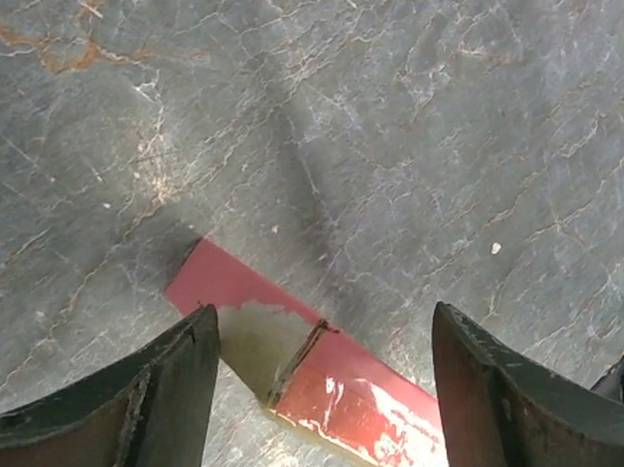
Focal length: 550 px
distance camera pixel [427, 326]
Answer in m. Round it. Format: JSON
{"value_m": 0.27}
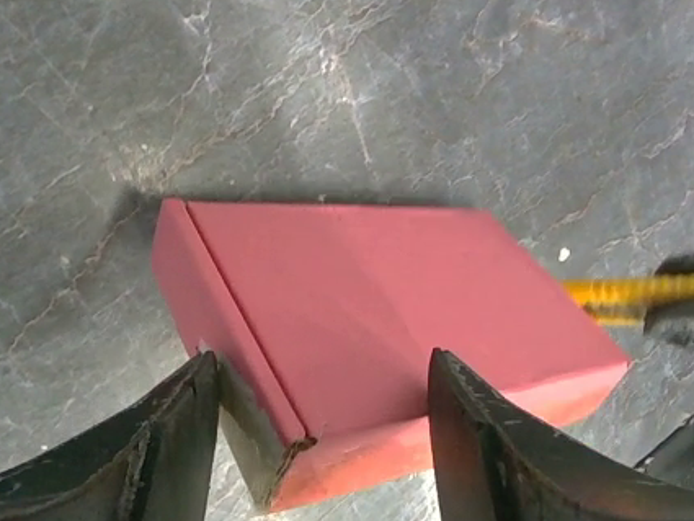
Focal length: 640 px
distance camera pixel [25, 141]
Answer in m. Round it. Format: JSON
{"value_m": 0.17}
